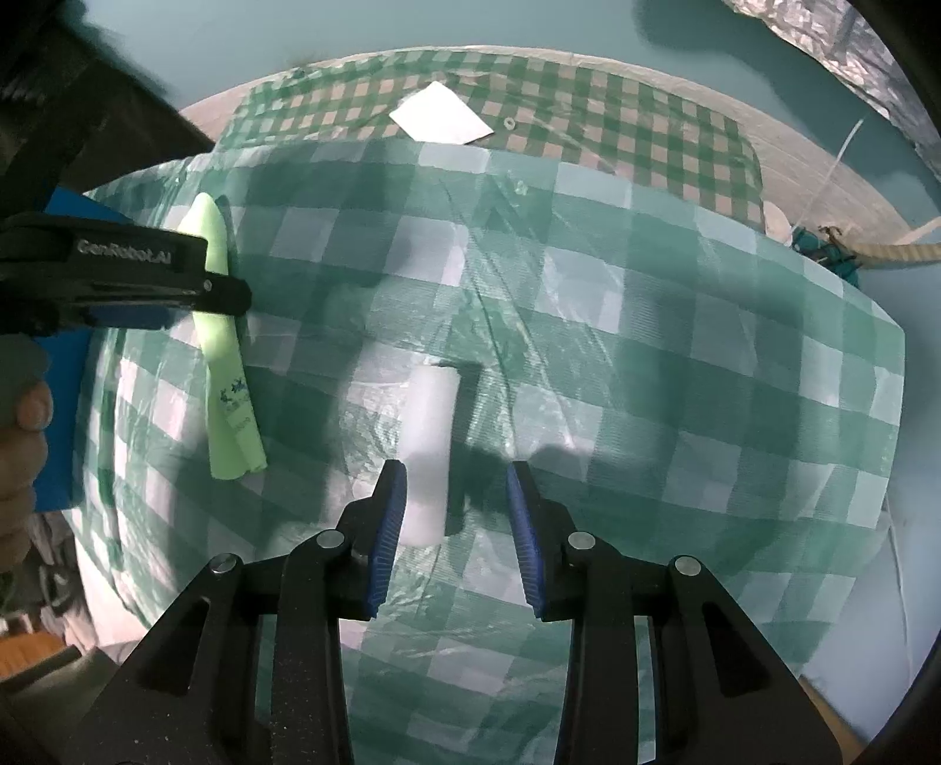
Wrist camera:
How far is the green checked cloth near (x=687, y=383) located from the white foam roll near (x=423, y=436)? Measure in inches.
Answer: 4.3 inches.
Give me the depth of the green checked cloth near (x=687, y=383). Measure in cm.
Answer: 12.7 centimeters.
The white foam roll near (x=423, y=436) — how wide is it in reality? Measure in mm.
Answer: 21 millimeters.
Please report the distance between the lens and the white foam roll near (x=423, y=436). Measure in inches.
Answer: 5.4 inches.
